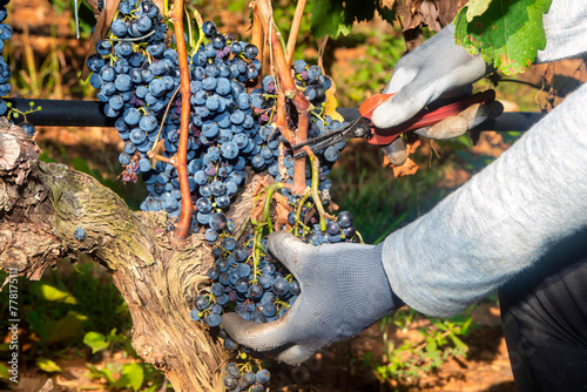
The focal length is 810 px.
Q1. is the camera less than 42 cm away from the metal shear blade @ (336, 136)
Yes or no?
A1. no

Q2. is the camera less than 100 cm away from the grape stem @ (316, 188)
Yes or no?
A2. yes

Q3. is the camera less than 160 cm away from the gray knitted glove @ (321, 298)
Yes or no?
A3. yes

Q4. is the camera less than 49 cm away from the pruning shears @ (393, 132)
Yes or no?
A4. no

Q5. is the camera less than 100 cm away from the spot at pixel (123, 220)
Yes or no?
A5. yes

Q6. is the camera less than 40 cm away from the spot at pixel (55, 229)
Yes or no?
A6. no

